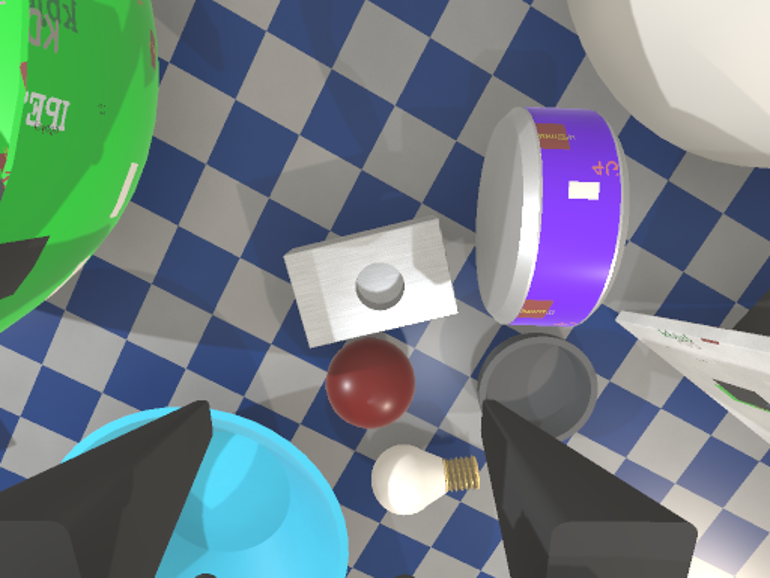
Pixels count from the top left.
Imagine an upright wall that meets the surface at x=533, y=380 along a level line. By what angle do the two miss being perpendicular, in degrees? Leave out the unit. 0
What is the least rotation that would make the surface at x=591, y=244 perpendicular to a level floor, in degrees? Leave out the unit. 85
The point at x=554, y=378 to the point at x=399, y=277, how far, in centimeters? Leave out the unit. 9.8
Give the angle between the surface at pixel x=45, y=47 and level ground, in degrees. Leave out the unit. 90
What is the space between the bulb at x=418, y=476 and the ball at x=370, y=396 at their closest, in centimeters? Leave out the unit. 1.9
